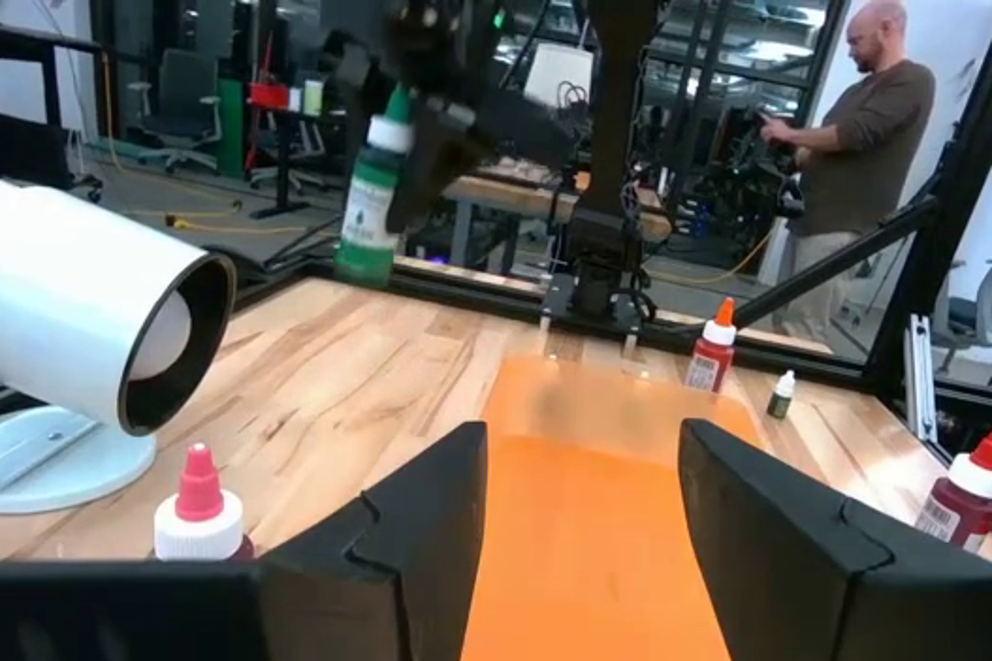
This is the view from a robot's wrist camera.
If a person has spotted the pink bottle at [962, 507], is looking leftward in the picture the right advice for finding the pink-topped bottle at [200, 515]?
yes
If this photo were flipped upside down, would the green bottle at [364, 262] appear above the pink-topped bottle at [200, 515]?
no
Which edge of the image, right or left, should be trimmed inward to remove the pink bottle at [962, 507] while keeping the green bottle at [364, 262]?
right
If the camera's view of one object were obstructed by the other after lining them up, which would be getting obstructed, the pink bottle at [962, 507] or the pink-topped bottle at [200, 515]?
the pink bottle
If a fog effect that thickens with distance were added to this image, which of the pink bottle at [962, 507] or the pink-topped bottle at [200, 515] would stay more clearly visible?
the pink-topped bottle
